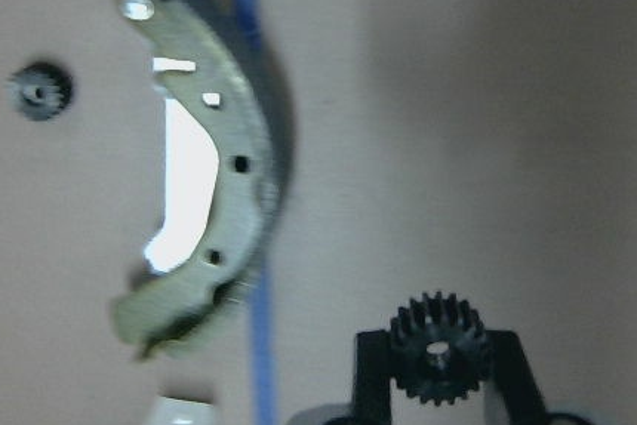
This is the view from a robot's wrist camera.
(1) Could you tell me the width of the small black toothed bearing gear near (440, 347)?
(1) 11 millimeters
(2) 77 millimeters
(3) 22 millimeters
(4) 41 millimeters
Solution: 3
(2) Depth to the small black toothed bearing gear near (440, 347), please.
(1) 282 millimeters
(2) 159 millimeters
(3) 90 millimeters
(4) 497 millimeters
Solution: 2
